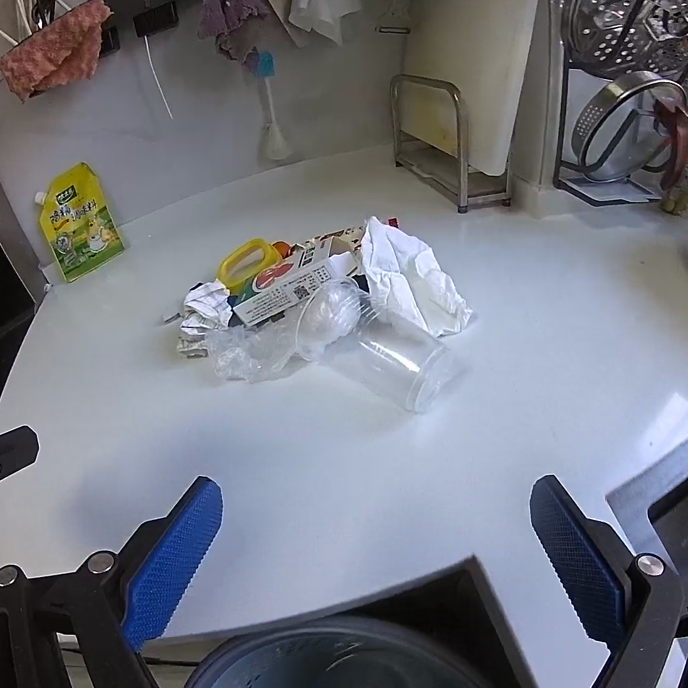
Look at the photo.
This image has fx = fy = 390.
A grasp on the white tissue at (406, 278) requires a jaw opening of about 0.100 metres.
